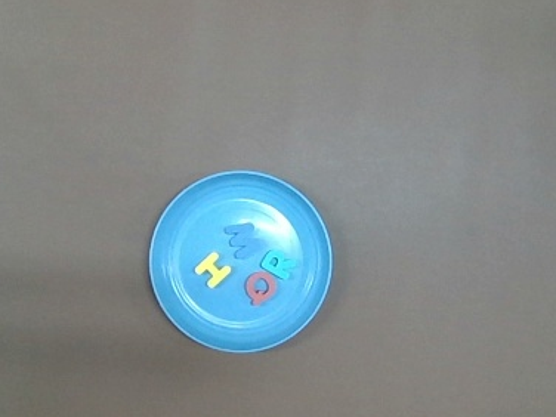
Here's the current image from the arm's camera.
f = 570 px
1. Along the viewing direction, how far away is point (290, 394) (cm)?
64.0cm.
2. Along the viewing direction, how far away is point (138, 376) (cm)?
63.5cm.
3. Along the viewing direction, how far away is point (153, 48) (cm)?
64.3cm.
